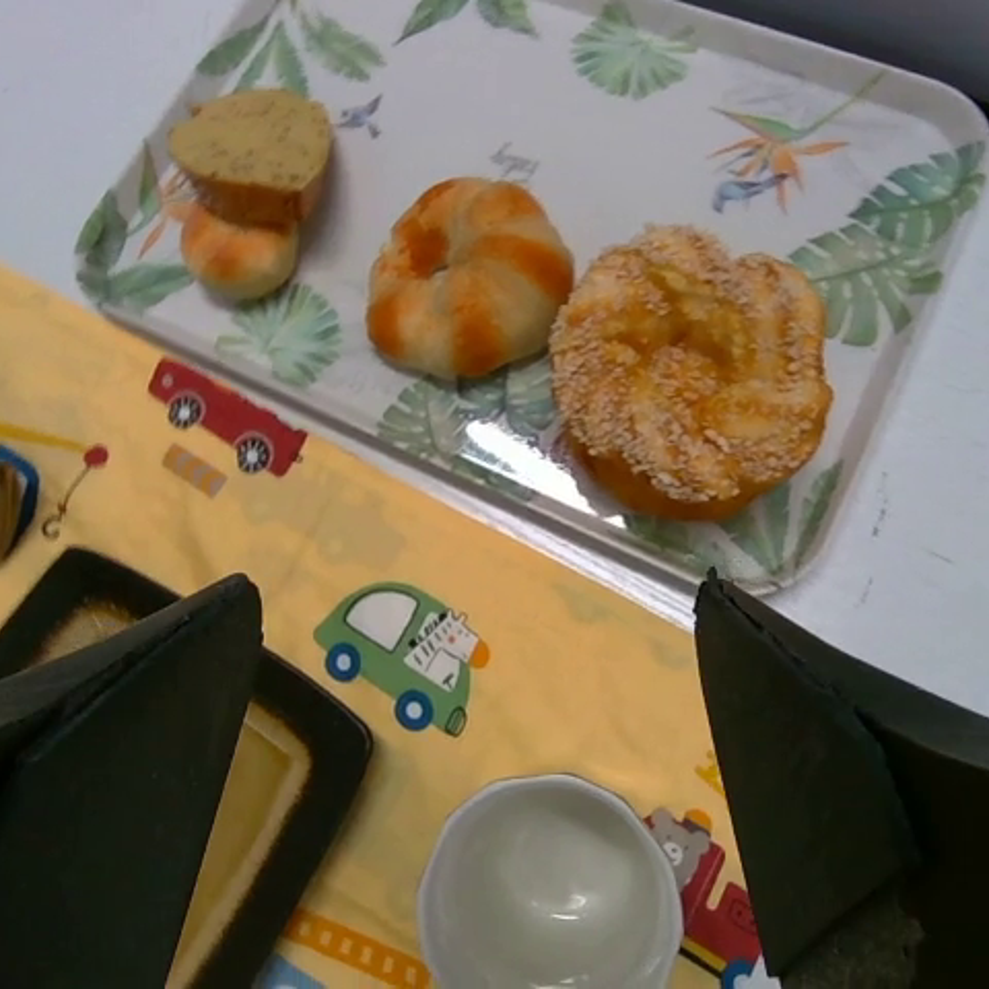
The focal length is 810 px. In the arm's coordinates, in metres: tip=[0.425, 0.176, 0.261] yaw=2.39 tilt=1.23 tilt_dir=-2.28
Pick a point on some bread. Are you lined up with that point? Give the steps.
Bread: at (691, 390)
Spot straight below the gripper: (558, 712)
Error right in the picture: about 0.064 m
Error up in the picture: about 0.129 m
Picture right, in the arm's axes = (cos(yaw), sin(yaw)) = (cos(2.39), sin(2.39)) = (-0.731, 0.683)
Picture up, in the arm's axes = (-sin(yaw), cos(yaw)) = (-0.683, -0.731)
Move = error right * picture right + error up * picture up = 0.064 * (-0.731, 0.683) + 0.129 * (-0.683, -0.731) = (-0.135, -0.051) m
New position = tip + move = (0.425, 0.176) + (-0.135, -0.051) = (0.290, 0.125) m
Distance to move = sqrt((-0.135)^2 + (-0.051)^2) = 0.144 m
Lined up (within 0.02 m)? 0.144 >= 0.02, so no
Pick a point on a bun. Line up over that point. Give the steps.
Bun: at (237, 262)
Spot straight below the gripper: (558, 712)
Error right in the picture: about -0.162 m
Error up in the picture: about 0.228 m
Picture right, in the arm's axes = (cos(yaw), sin(yaw)) = (cos(2.39), sin(2.39)) = (-0.731, 0.683)
Picture up, in the arm's axes = (-sin(yaw), cos(yaw)) = (-0.683, -0.731)
Move = error right * picture right + error up * picture up = -0.162 * (-0.731, 0.683) + 0.228 * (-0.683, -0.731) = (-0.037, -0.277) m
New position = tip + move = (0.425, 0.176) + (-0.037, -0.277) = (0.388, -0.101) m
Distance to move = sqrt((-0.037)^2 + (-0.277)^2) = 0.279 m
Lined up before moving (within 0.02 m)? 0.279 >= 0.02, so no
